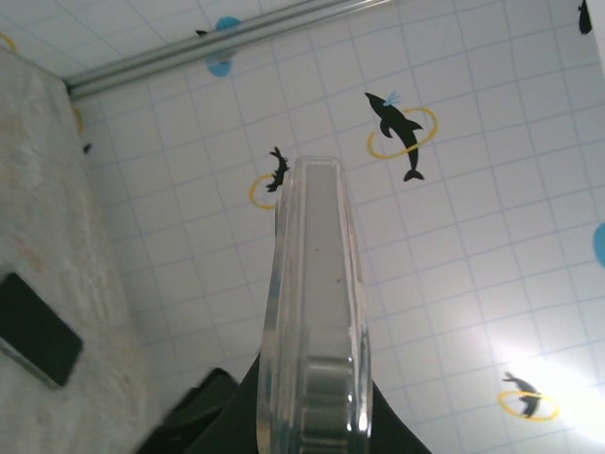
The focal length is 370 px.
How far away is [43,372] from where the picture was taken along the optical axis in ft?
1.40

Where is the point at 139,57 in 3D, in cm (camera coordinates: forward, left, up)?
(67.1, 29.6, 31.3)

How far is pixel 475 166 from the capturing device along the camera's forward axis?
686 millimetres

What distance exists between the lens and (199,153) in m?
0.71

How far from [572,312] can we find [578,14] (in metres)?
0.55

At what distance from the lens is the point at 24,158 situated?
50.1 centimetres

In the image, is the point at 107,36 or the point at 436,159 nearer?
the point at 107,36

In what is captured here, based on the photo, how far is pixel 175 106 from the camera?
0.70m

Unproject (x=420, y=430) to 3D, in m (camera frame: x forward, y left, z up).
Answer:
(0.715, -0.231, -0.393)

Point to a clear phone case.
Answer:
(312, 303)

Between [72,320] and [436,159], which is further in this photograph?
[436,159]

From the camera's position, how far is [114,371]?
567 mm

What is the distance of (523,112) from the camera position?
67.7cm

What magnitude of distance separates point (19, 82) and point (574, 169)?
933mm

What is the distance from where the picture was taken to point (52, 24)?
0.53 m

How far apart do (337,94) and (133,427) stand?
66.2cm

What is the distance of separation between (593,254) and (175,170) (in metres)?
0.80

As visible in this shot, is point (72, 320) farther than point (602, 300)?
No
